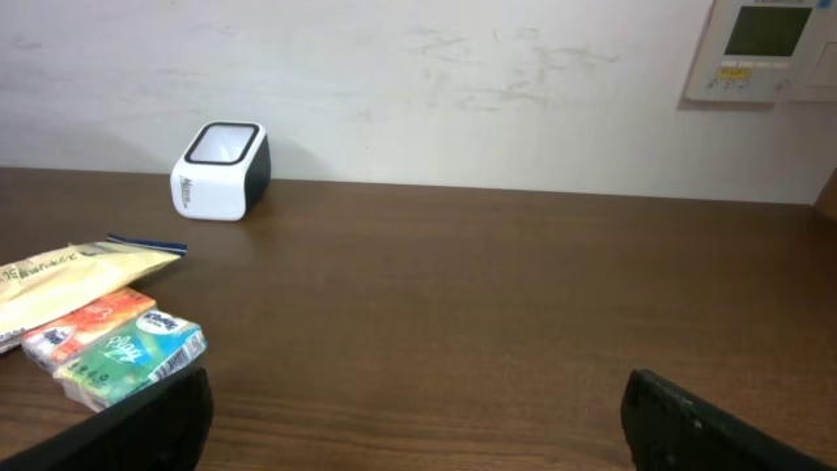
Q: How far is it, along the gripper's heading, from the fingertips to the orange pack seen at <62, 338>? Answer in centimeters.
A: Looks like 16.5 cm.
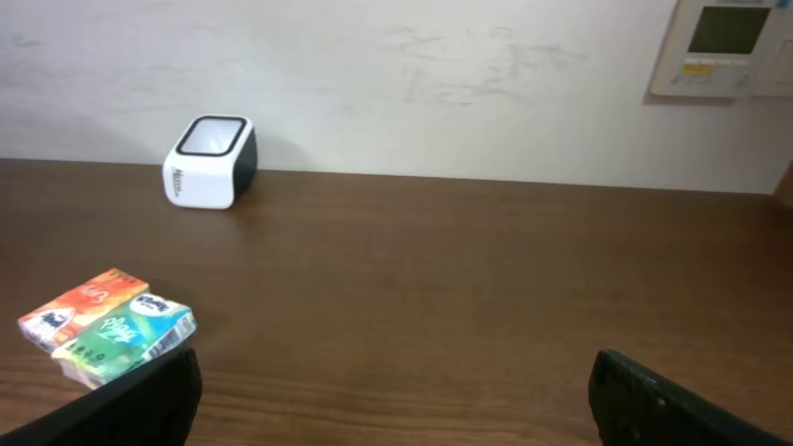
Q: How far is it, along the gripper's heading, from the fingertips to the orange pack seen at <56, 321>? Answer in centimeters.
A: Looks like 16.4 cm.
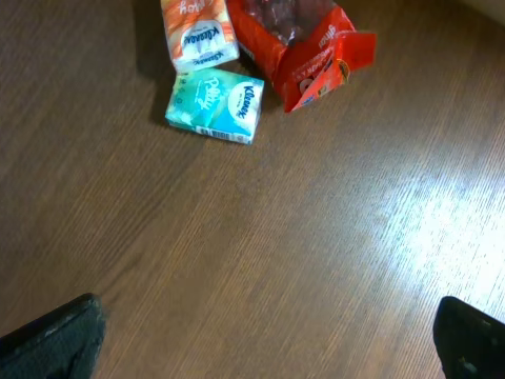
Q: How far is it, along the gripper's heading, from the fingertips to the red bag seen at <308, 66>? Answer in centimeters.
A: Looks like 21.8 cm.
